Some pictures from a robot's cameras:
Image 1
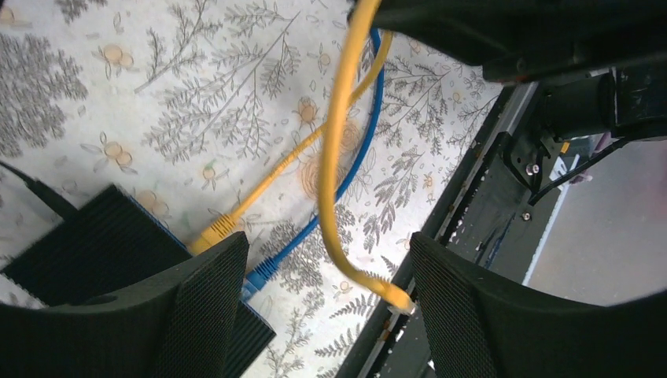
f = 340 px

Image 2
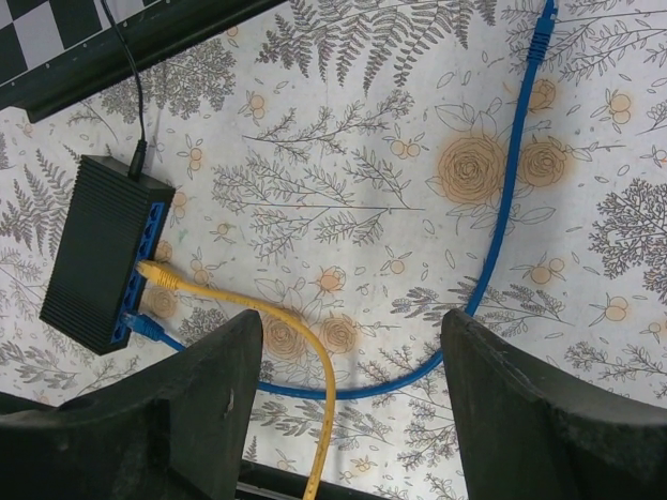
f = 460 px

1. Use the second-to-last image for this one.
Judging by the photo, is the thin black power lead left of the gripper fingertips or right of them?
left
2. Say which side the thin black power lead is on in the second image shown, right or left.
left
